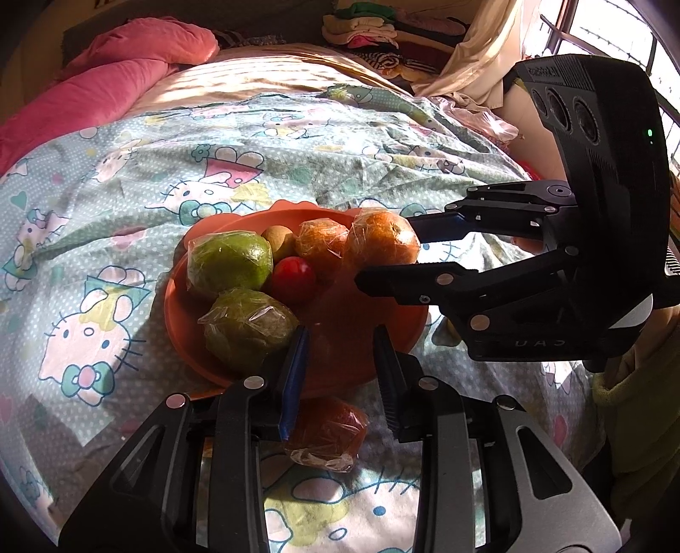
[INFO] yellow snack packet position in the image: Yellow snack packet not found
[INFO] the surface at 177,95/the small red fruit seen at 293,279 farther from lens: The surface at 177,95
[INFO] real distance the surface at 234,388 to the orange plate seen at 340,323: 8.1 cm
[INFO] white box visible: No
